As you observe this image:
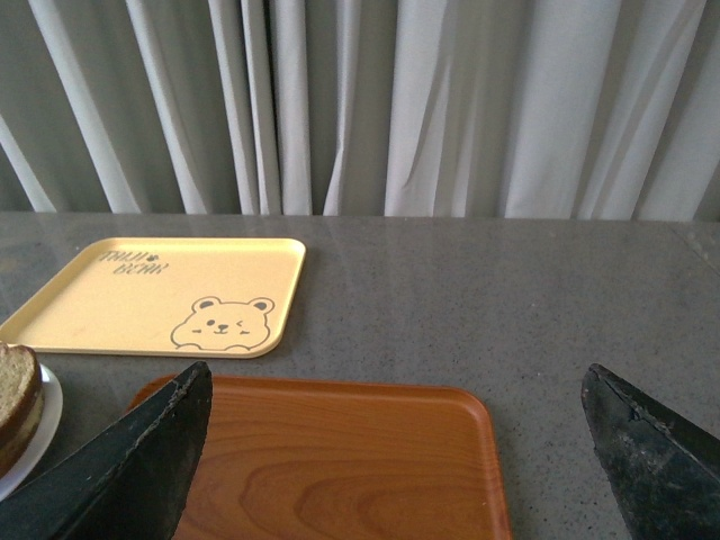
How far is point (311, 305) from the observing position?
0.51m

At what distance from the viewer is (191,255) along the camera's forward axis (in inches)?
23.87

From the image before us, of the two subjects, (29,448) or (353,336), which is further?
(353,336)

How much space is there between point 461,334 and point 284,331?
0.18 metres

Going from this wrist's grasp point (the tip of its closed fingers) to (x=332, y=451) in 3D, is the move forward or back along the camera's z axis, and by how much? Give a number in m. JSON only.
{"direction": "forward", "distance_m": 0.248}

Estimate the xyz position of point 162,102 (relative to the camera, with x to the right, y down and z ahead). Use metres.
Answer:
(-0.274, -0.239, 0.617)

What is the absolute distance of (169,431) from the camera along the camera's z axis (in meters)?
0.08

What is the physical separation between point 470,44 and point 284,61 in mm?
231

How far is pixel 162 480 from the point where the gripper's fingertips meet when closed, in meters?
0.05

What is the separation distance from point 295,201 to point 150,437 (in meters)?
0.63

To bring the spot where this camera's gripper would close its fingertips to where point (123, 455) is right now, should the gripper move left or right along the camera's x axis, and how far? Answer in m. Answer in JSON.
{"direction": "left", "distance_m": 0.045}

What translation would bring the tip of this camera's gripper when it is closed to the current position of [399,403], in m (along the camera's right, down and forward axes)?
(0.026, 0.088, 0.287)

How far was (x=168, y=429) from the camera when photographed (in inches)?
3.10

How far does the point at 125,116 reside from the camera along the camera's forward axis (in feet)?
2.18

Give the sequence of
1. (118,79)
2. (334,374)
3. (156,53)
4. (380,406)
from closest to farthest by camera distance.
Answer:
(380,406) < (334,374) < (156,53) < (118,79)

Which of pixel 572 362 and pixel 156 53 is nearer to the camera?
pixel 572 362

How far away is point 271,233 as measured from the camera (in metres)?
0.66

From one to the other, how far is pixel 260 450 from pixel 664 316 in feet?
1.44

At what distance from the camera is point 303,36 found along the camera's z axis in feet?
1.79

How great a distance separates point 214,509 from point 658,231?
2.198 ft

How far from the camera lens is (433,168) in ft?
2.05

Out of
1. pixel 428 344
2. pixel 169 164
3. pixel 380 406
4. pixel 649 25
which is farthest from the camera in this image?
pixel 169 164

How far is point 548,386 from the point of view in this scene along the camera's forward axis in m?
0.40

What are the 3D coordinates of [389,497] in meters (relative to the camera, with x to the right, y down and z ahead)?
(0.021, 0.158, 0.317)

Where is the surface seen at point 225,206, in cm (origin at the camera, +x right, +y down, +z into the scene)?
(-22.1, -11.3, 73.6)

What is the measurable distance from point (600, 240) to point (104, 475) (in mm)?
680

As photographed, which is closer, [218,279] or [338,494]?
[338,494]
